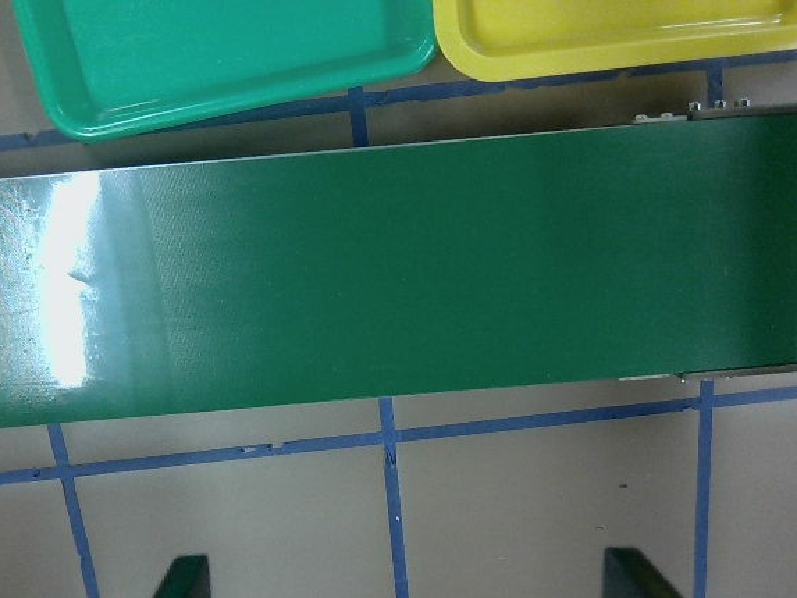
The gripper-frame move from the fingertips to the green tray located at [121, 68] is 16.3 cm left, 19.9 cm up and 27.9 cm forward.
